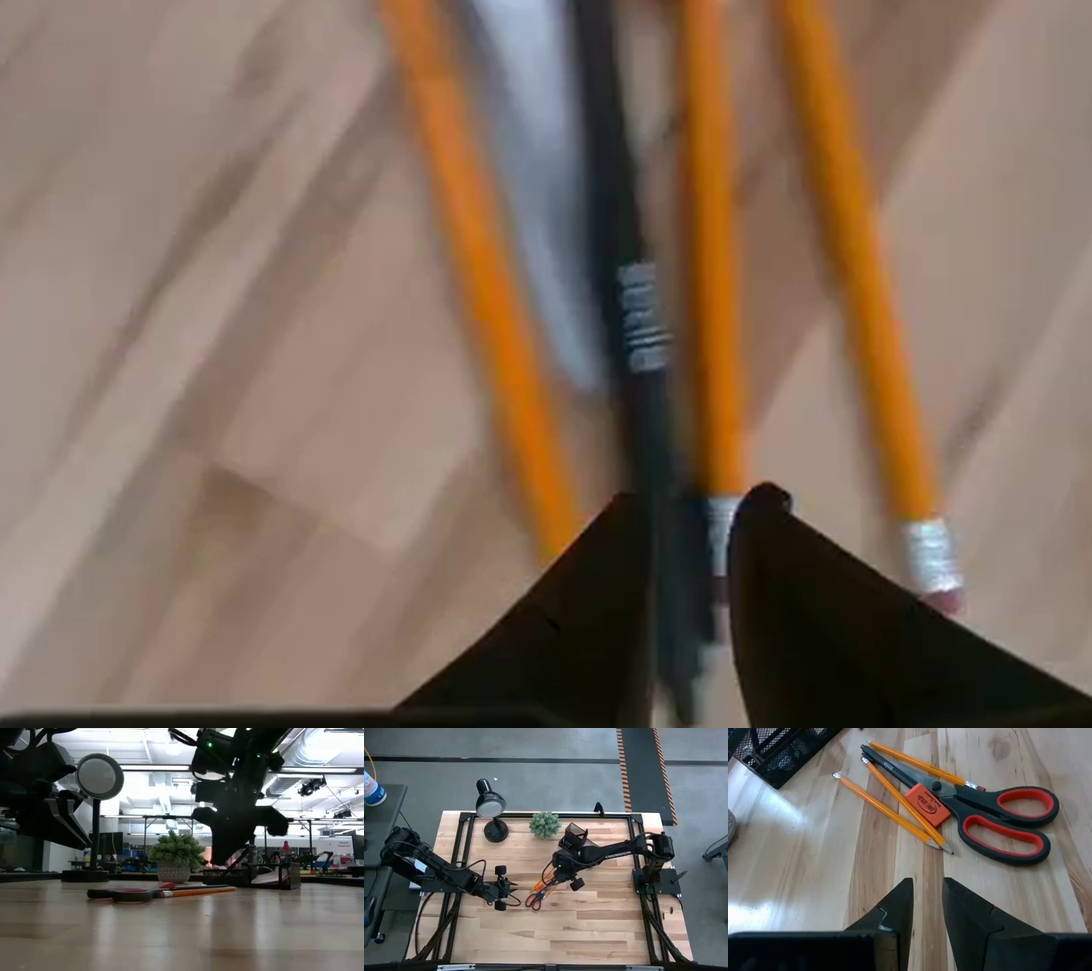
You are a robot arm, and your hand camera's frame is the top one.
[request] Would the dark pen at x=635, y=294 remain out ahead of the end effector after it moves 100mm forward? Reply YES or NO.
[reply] NO
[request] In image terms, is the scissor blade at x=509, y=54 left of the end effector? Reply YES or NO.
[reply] YES
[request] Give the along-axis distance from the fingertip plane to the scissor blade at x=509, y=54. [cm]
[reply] 5.6cm
